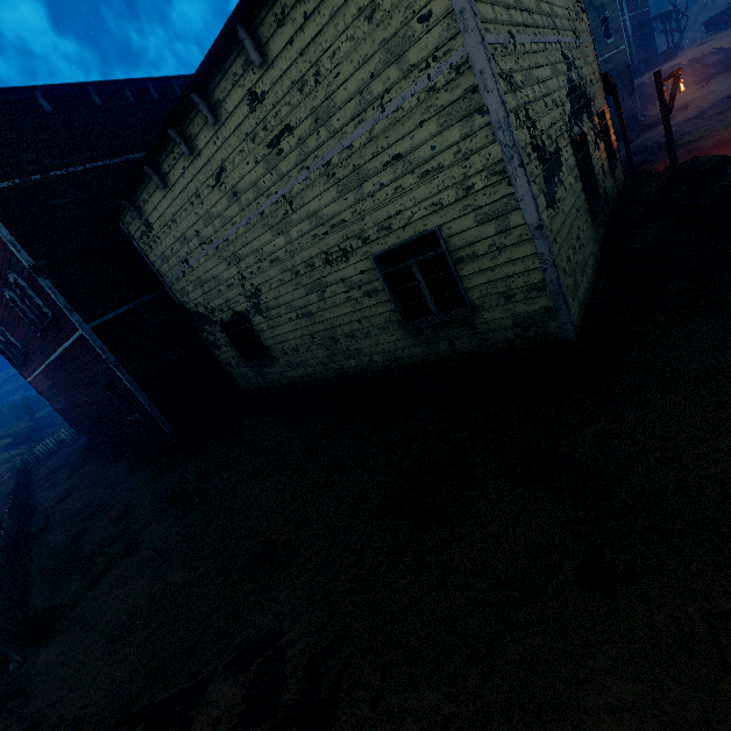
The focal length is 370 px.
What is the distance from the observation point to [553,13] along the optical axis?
7124mm

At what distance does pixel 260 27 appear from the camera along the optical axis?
17.5 ft

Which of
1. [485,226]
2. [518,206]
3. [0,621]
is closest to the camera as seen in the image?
[518,206]

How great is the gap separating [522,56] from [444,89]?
5.75ft

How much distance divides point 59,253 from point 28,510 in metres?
12.5

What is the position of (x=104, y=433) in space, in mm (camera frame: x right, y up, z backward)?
(-12743, -3298, -18302)

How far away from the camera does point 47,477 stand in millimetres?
21251

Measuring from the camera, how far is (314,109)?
559 centimetres

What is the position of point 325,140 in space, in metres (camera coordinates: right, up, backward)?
(-0.61, 3.51, -5.77)

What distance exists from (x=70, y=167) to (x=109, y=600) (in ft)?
38.1

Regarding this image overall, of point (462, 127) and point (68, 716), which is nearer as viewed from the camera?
point (462, 127)

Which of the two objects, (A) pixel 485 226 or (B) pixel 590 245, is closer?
(A) pixel 485 226

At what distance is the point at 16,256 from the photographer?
10.1 meters

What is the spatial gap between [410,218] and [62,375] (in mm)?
16924

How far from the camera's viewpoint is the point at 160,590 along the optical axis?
7.05 m

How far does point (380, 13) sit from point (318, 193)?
2520 millimetres

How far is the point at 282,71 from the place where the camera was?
5.51 m

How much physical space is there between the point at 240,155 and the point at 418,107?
3.61 metres

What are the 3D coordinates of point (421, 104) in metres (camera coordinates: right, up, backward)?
(0.74, 3.39, -4.80)

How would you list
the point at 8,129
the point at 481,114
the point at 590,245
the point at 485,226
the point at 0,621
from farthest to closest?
the point at 8,129 > the point at 0,621 > the point at 590,245 > the point at 485,226 > the point at 481,114

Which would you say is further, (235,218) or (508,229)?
(235,218)

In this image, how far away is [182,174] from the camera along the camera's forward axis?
26.0 ft

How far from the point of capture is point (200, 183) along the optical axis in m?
7.78
